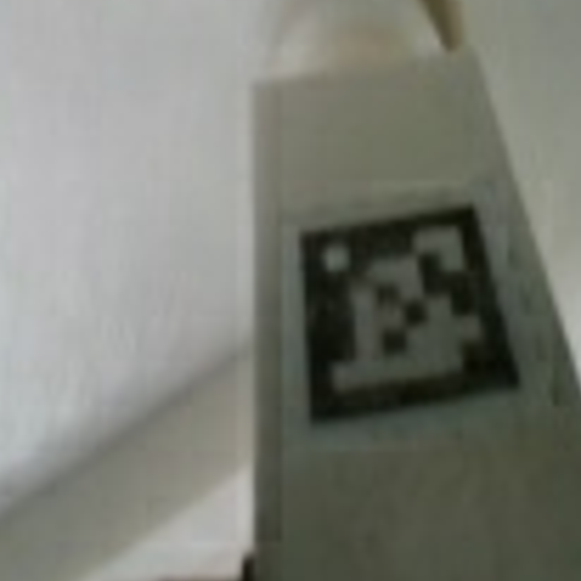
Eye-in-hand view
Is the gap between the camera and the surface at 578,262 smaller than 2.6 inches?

No

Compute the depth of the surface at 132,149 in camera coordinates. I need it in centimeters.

Roughly 15.7 centimeters

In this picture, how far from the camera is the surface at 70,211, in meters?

Roughly 0.159 meters

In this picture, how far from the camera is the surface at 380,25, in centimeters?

Roughly 13.5 centimeters

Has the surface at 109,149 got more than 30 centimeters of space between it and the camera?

No

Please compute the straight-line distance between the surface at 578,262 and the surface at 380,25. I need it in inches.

Roughly 1.5 inches

